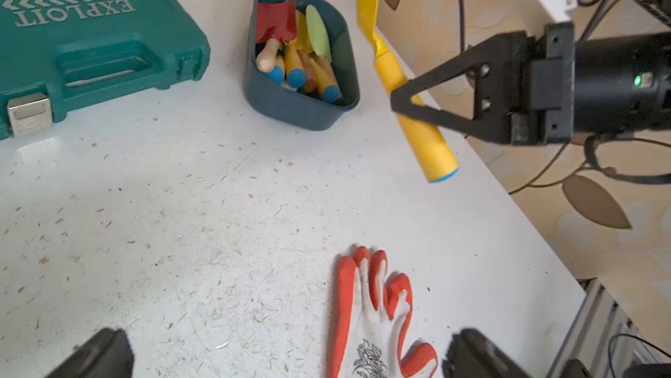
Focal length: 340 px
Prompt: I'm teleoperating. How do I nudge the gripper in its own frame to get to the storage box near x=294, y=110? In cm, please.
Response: 0.7 cm to the right / 7.3 cm down / 36.7 cm forward

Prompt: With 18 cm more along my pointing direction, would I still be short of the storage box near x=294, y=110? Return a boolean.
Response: True

